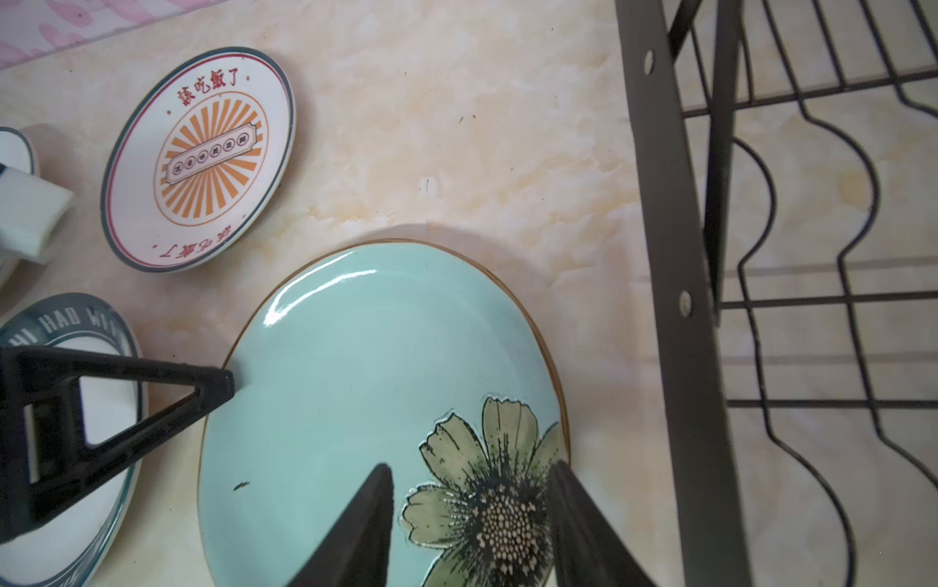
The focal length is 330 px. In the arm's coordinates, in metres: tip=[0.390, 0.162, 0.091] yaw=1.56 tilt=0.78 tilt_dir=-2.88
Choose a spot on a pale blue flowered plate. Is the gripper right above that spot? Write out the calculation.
Pale blue flowered plate: at (389, 359)
Going straight down, the gripper lands at: (498, 448)
Error right in the picture: about -0.061 m
Error up in the picture: about 0.041 m
Picture right, in the arm's axes = (cos(yaw), sin(yaw)) = (cos(1.56), sin(1.56)) = (0.011, 1.000)
Picture up, in the arm's axes = (-sin(yaw), cos(yaw)) = (-1.000, 0.011)
Move = error right * picture right + error up * picture up = -0.061 * (0.011, 1.000) + 0.041 * (-1.000, 0.011) = (-0.042, -0.061) m
New position = tip + move = (0.390, 0.162) + (-0.042, -0.061) = (0.348, 0.101) m
Length of the move = sqrt((-0.042)^2 + (-0.061)^2) = 0.074 m
Lined up (within 0.02 m)? 0.074 >= 0.02, so no
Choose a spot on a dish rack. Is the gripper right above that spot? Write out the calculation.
Dish rack: at (701, 392)
Going straight down, the gripper lands at: (498, 448)
Error right in the picture: about 0.069 m
Error up in the picture: about 0.024 m
Picture right, in the arm's axes = (cos(yaw), sin(yaw)) = (cos(1.56), sin(1.56)) = (0.011, 1.000)
Picture up, in the arm's axes = (-sin(yaw), cos(yaw)) = (-1.000, 0.011)
Move = error right * picture right + error up * picture up = 0.069 * (0.011, 1.000) + 0.024 * (-1.000, 0.011) = (-0.023, 0.069) m
New position = tip + move = (0.390, 0.162) + (-0.023, 0.069) = (0.367, 0.231) m
Length of the move = sqrt((-0.023)^2 + 0.069^2) = 0.073 m
Lined up (within 0.02 m)? 0.073 >= 0.02, so no
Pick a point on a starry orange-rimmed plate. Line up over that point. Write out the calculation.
Starry orange-rimmed plate: at (200, 153)
Going straight down, the gripper lands at: (498, 448)
Error right in the picture: about -0.237 m
Error up in the picture: about 0.199 m
Picture right, in the arm's axes = (cos(yaw), sin(yaw)) = (cos(1.56), sin(1.56)) = (0.011, 1.000)
Picture up, in the arm's axes = (-sin(yaw), cos(yaw)) = (-1.000, 0.011)
Move = error right * picture right + error up * picture up = -0.237 * (0.011, 1.000) + 0.199 * (-1.000, 0.011) = (-0.202, -0.235) m
New position = tip + move = (0.390, 0.162) + (-0.202, -0.235) = (0.188, -0.073) m
Length of the move = sqrt((-0.202)^2 + (-0.235)^2) = 0.310 m
Lined up already (within 0.02 m)? 0.310 >= 0.02, so no
